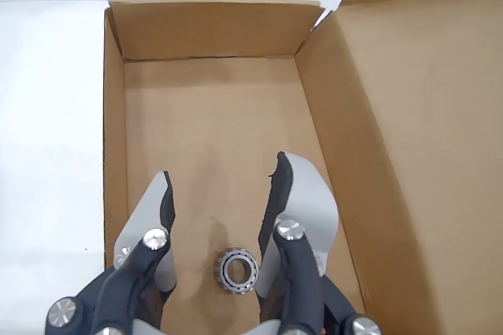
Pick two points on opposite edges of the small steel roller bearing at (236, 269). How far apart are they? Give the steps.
True span ≈ 3.5 cm
Opposite edges: (228, 291), (245, 249)
Span in pixels = √((245 - 228)² + (291 - 249)²) = 45 px
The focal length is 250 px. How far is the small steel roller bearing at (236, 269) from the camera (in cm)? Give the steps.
Depth = focal length × true span / span in pixels = 250 × 3.5 / 45 = 19.4 cm
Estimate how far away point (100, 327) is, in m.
0.06
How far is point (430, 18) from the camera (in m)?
0.22
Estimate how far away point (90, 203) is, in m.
0.23
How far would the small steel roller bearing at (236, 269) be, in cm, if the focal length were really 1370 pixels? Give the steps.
Depth = focal length × true span / span in pixels = 1370 × 3.5 / 45 = 106.6 cm
